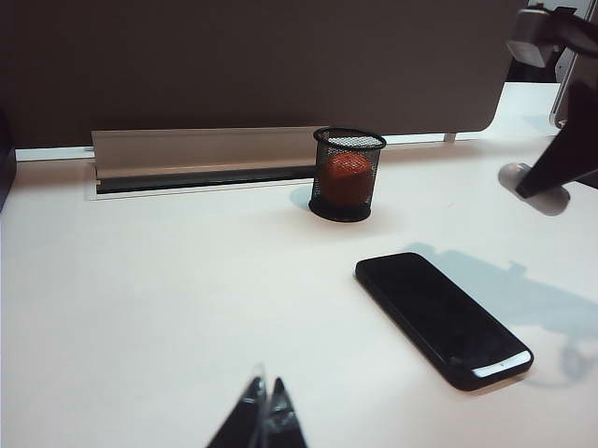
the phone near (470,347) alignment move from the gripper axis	right by 5 in and down by 7 in
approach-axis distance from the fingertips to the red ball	16 in
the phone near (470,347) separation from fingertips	11 in
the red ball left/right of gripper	right
